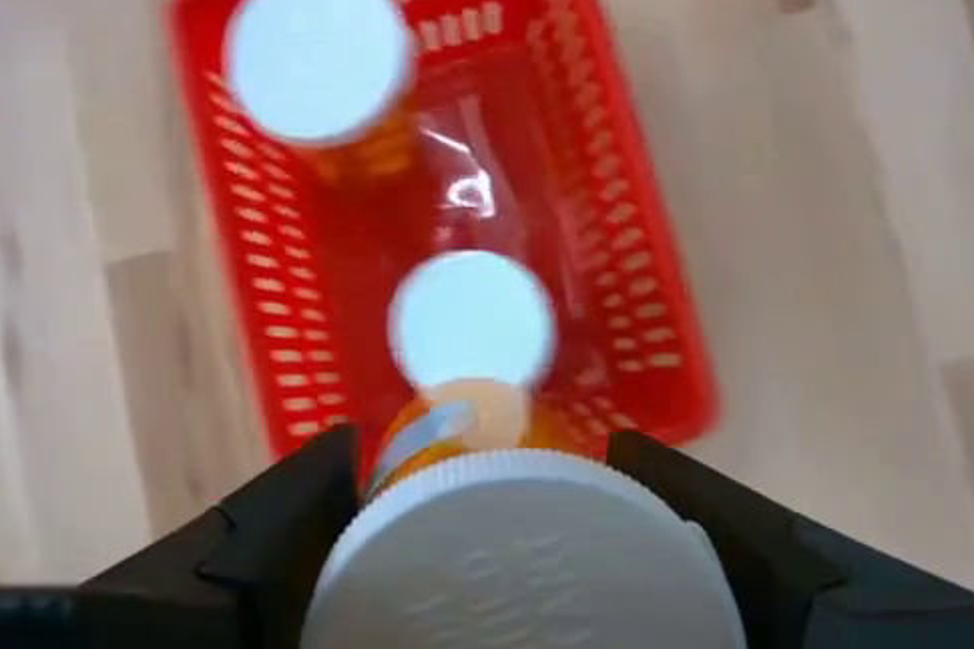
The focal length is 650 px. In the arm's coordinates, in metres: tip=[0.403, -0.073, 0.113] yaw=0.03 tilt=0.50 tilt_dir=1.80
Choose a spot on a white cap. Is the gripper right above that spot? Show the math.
White cap: pixel (521, 587)
Going straight down, the gripper lands at: (494, 463)
Gap right in the image ≈ 0.004 m
Gap up in the image ≈ -0.010 m
Image right, in the arm's axes = (cos(yaw), sin(yaw)) = (cos(0.03), sin(0.03)) = (1.000, 0.030)
Image up, in the arm's axes = (-sin(yaw), cos(yaw)) = (-0.030, 1.000)
Move = gap right · image right + gap up · image up = 0.004 · (1.000, 0.030) + (-0.010) · (-0.030, 1.000) = (0.004, -0.010) m
Goal = tip + move = (0.403, -0.073) + (0.004, -0.010) = (0.407, -0.083) m
Distance to move = √(0.004² + (-0.010)²) = 0.011 m
Lined up (within 0.02 m)? 0.011 < 0.02, so yes
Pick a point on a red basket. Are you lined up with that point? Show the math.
Red basket: pixel (262, 211)
Going straight down, the gripper lands at: (494, 463)
Gap right in the image ≈ -0.069 m
Gap up in the image ≈ 0.071 m
Image right, in the arm's axes = (cos(yaw), sin(yaw)) = (cos(0.03), sin(0.03)) = (1.000, 0.030)
Image up, in the arm's axes = (-sin(yaw), cos(yaw)) = (-0.030, 1.000)
Move = gap right · image right + gap up · image up = -0.069 · (1.000, 0.030) + 0.071 · (-0.030, 1.000) = (-0.071, 0.069) m
Goal = tip + move = (0.403, -0.073) + (-0.071, 0.069) = (0.332, -0.004) m
Distance to move = √((-0.071)² + 0.069²) = 0.099 m
Lined up (within 0.02 m)? 0.099 ≥ 0.02, so no
